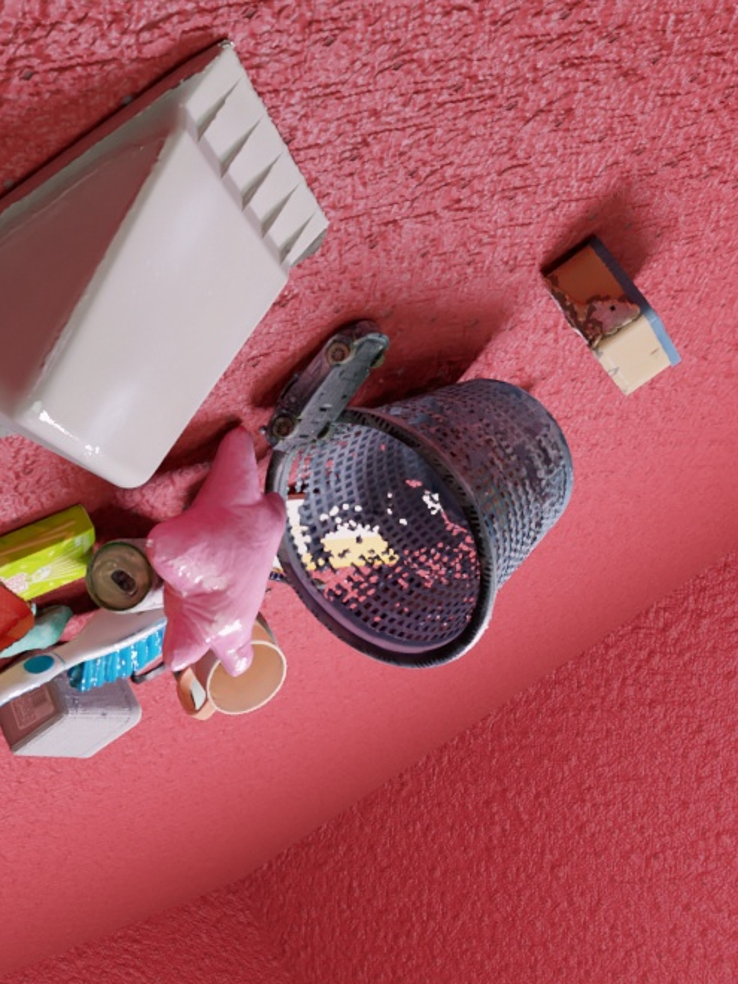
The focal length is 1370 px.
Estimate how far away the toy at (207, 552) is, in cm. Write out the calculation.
Opposite edges: (242, 426), (177, 671)
Physical size ≈ 19.5 cm
Size in pixels = √((242 - 177)² + (671 - 426)²) = 253 px
Depth = focal length × physical size / size in pixels = 1370 × 19.5 / 253 = 105.6 cm
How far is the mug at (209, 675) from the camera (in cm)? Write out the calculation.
Opposite edges: (186, 712), (280, 646)
Physical size ≈ 12.1 cm
Size in pixels = √((280 - 186)² + (712 - 646)²) = 115 px
Depth = focal length × physical size / size in pixels = 1370 × 12.1 / 115 = 144.1 cm
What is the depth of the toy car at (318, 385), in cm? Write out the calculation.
Opposite edges: (378, 329), (270, 445)
Physical size ≈ 11.9 cm
Size in pixels = √((378 - 270)² + (445 - 329)²) = 158 px
Depth = focal length × physical size / size in pixels = 1370 × 11.9 / 158 = 103.2 cm
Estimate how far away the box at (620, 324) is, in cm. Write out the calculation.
Opposite edges: (564, 255), (654, 376)
Physical size ≈ 12.5 cm
Size in pixels = √((654 - 564)² + (376 - 255)²) = 151 px
Depth = focal length × physical size / size in pixels = 1370 × 12.5 / 151 = 113.4 cm
